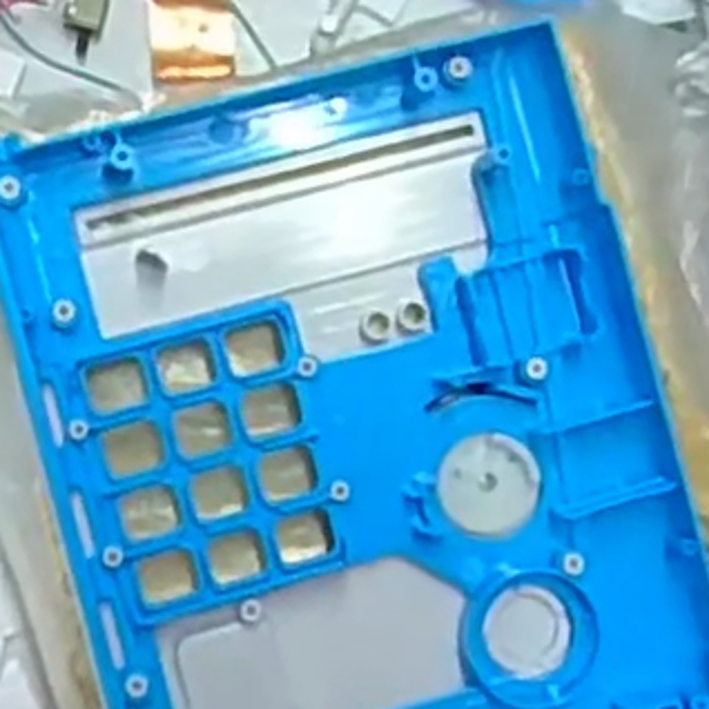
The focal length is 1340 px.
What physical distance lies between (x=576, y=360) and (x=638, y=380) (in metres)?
0.01

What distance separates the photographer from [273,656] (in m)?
0.30

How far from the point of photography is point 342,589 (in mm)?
307

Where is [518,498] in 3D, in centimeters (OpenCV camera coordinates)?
(3.8, 3.3, 30.9)

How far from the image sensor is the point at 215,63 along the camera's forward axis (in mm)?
331

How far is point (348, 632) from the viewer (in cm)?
30.7

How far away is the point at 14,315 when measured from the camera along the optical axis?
11.09 inches

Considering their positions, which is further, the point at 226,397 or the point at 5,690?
the point at 5,690

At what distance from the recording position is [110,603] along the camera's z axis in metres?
0.29

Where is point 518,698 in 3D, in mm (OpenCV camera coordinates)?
(37, 78, 307)

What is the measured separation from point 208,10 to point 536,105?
8.8cm

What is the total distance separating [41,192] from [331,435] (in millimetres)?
83

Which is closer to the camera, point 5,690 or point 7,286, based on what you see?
point 7,286

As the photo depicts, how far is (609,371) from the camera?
301 millimetres

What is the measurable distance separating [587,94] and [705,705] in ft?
0.46

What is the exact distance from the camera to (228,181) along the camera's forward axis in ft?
0.99

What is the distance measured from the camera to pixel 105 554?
292mm

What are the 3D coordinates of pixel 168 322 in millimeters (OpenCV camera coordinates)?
(-41, -7, 298)

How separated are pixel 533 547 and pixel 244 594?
0.07 metres

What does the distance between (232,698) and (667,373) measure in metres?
0.12
